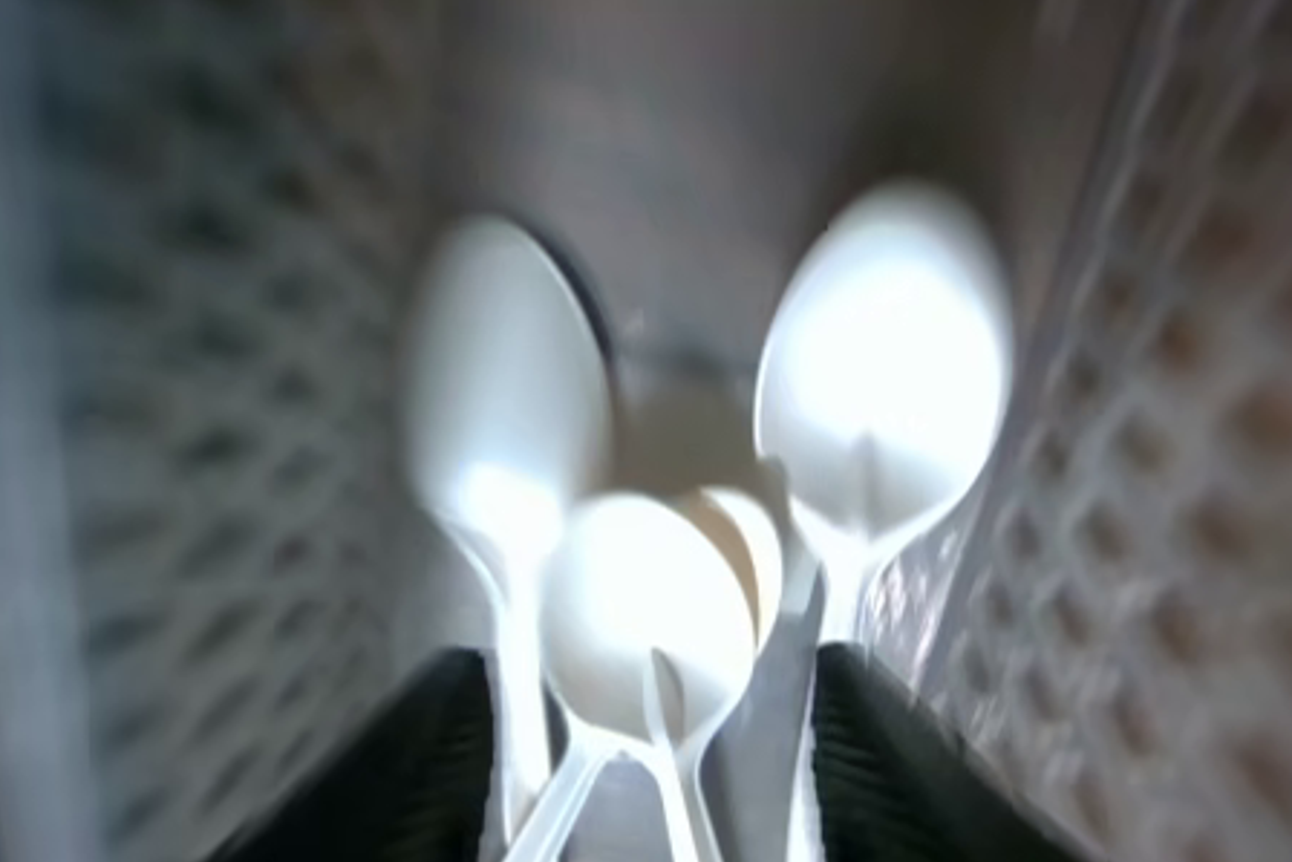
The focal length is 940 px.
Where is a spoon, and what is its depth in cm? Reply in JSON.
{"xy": [889, 347], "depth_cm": 14.9}
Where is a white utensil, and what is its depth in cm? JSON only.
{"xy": [506, 367], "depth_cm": 16.4}
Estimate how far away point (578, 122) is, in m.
0.15
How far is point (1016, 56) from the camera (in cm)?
14.0
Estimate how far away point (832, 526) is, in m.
0.17
